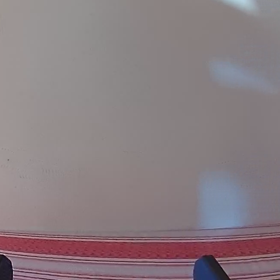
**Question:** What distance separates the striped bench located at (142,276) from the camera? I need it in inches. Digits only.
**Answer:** 10.6

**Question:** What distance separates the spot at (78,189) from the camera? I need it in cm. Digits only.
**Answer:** 39.9

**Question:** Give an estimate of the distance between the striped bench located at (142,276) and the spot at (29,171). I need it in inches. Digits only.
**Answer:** 9.7

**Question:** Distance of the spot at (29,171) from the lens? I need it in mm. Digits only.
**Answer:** 399

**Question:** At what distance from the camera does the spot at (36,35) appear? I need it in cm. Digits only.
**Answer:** 37.2

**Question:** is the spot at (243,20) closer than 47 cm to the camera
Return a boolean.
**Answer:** true

